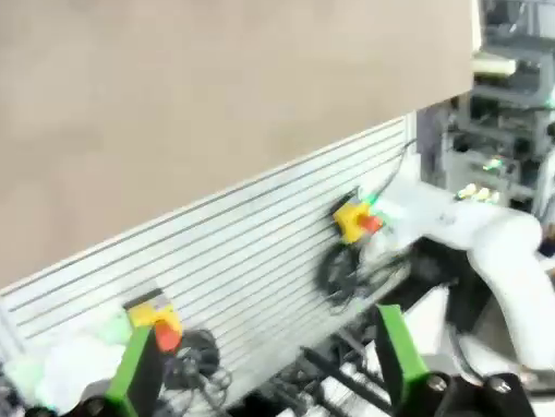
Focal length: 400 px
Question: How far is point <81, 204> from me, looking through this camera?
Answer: ~16.0 inches.

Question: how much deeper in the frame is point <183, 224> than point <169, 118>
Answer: ~8.7 inches.

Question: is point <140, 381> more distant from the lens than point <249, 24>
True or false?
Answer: False.

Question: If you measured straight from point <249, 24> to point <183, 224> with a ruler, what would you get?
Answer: ~13.8 inches.

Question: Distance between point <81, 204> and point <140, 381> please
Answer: ~13.2 inches.

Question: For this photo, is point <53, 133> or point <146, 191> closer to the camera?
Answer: Point <53, 133>.

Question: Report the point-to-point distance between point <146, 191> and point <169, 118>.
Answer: ~3.6 inches.

